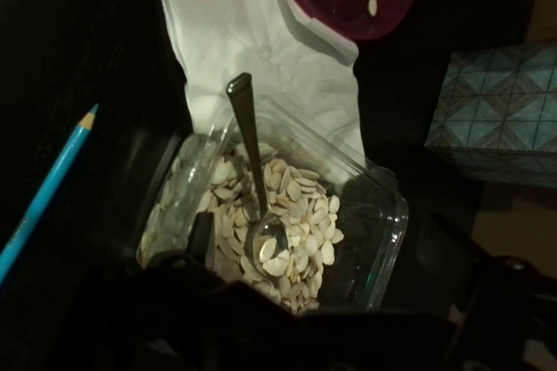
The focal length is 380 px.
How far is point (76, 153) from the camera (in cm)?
20.0
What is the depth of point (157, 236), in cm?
21.7
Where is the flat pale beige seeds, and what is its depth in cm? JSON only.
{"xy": [305, 231], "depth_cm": 28.2}
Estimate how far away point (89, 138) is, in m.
0.208
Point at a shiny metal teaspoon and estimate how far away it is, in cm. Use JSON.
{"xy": [257, 174], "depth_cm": 20.7}
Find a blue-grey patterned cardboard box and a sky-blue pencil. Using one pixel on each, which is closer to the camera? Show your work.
Blue-grey patterned cardboard box: pixel (506, 100), depth ≈ 36.8 cm
Sky-blue pencil: pixel (16, 237), depth ≈ 18.7 cm
Compare the depths: 18.7 < 36.8
Answer: sky-blue pencil
